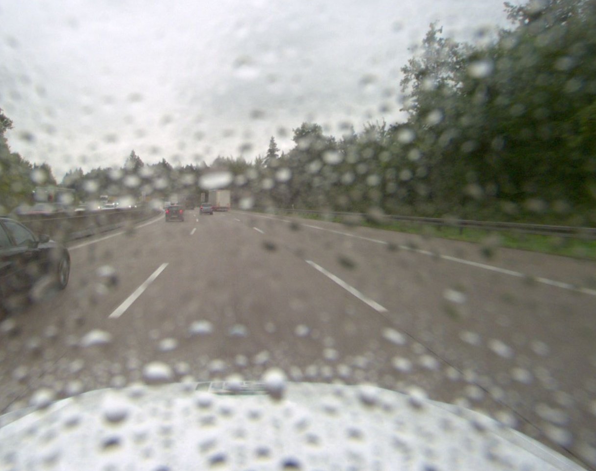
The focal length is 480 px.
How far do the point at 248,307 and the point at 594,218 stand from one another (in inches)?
656

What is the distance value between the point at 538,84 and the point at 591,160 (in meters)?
4.99

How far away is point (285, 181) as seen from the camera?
78.3m

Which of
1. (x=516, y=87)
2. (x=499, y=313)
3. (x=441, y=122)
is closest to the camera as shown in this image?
(x=499, y=313)

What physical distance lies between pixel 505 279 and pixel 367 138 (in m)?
44.7

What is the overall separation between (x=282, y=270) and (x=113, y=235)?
50.6 feet

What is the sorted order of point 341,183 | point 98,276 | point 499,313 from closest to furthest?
point 499,313, point 98,276, point 341,183

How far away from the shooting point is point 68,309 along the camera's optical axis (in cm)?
673

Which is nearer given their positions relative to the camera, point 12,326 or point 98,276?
point 12,326

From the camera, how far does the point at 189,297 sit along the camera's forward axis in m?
7.71

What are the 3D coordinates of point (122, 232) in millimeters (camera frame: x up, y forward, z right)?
(150, 25631, -9936)

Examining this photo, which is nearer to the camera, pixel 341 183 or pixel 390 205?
pixel 390 205

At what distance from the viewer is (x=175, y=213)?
129 feet

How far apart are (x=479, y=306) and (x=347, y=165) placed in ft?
193

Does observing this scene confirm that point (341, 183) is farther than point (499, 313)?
Yes

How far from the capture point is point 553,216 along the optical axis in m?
21.0

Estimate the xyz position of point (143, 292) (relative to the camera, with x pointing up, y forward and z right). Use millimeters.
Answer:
(-978, 7995, -2711)

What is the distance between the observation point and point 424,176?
36850 millimetres

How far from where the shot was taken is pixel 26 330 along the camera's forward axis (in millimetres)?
5576

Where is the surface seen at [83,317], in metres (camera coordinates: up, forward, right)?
(-1.11, 6.23, -2.94)

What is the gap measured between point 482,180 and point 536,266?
16.6 meters

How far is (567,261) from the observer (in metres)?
12.7

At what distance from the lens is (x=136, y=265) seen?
37.7 feet
